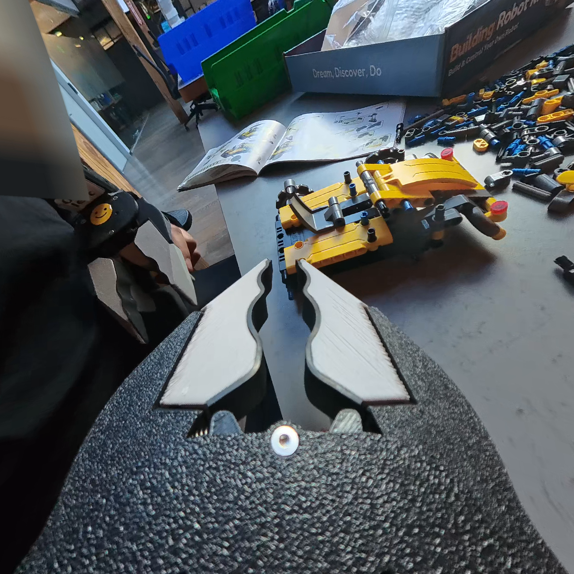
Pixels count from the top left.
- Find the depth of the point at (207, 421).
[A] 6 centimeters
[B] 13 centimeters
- [A] 6 centimeters
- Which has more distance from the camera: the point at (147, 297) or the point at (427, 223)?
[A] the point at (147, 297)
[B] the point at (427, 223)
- [A] the point at (147, 297)
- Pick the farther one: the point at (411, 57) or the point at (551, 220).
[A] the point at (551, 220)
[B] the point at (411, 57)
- [B] the point at (411, 57)
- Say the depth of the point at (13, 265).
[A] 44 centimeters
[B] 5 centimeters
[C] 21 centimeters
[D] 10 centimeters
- [C] 21 centimeters
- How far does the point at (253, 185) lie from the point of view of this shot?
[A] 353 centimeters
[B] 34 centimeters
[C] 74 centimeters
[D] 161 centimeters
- [B] 34 centimeters
